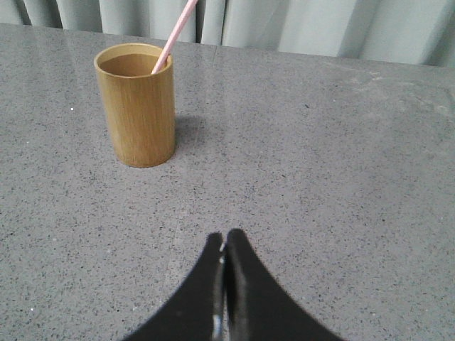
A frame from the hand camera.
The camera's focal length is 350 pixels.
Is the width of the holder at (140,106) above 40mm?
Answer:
yep
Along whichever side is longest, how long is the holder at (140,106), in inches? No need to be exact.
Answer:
6in
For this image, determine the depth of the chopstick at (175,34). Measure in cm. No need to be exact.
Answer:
38cm
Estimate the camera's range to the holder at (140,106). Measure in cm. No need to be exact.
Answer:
38cm
